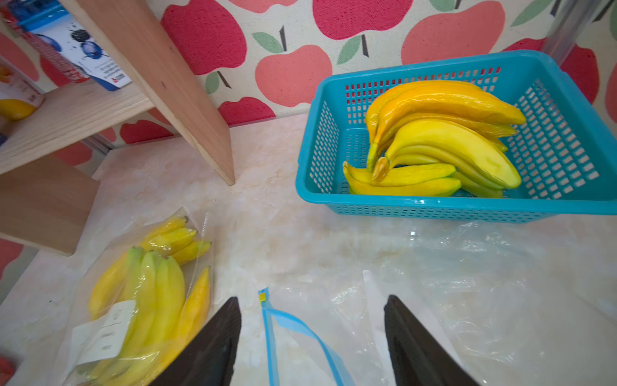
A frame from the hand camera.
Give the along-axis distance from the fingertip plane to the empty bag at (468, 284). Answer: 139 mm.
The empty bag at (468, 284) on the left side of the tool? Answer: No.
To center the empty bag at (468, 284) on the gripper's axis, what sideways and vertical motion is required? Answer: 206 mm to the right; 146 mm down.
